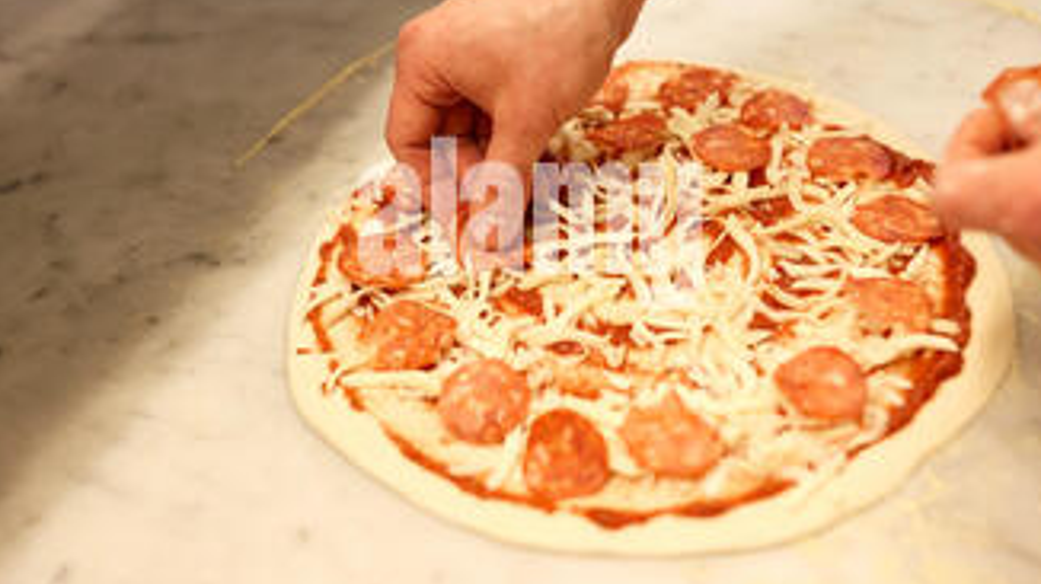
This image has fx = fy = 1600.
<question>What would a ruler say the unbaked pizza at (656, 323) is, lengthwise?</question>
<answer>close to 12.9 in</answer>
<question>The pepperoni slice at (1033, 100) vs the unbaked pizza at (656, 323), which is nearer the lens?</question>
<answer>The pepperoni slice is nearer the lens.</answer>
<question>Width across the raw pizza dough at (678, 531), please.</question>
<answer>Looks like 11.0 in.</answer>
